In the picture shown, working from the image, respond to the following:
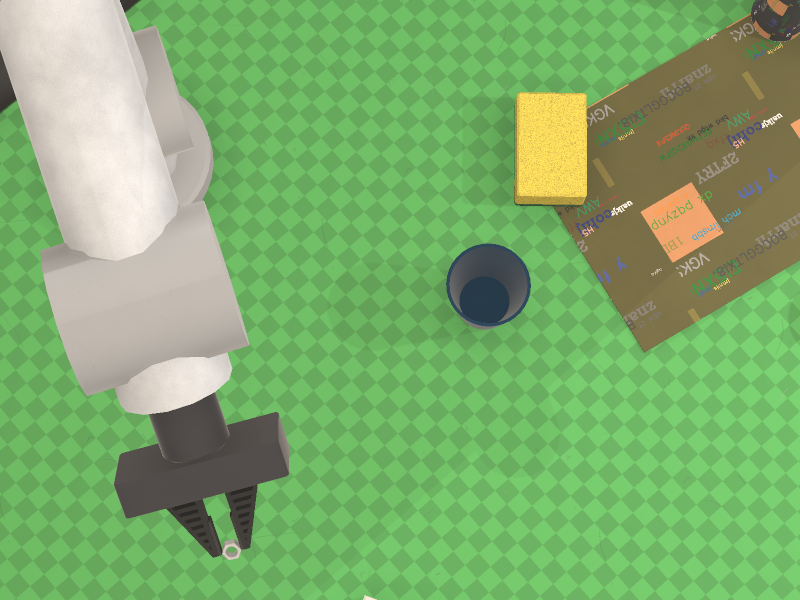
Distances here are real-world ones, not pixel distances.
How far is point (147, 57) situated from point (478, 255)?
1.144 ft

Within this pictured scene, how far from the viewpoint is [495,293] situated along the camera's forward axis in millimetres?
1672

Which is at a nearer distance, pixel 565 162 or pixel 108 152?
pixel 108 152

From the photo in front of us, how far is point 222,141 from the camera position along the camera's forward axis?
1.703 m

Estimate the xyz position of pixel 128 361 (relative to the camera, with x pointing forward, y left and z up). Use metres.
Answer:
(1.228, 0.184, -0.042)

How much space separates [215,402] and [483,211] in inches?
18.84

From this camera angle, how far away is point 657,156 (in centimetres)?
169.9

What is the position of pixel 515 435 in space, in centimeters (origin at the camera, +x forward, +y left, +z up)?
(165.1, -10.5, -12.3)

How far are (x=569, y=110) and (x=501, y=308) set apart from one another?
19.2 cm

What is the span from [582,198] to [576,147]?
47mm

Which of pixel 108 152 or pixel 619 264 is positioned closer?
pixel 108 152

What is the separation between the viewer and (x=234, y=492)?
4.330 feet

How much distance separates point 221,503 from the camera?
1638mm

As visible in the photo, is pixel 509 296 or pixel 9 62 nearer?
pixel 9 62

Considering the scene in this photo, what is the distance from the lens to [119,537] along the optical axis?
64.25 inches

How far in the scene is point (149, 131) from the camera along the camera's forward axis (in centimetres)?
123.7

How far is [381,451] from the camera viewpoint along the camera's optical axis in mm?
1648
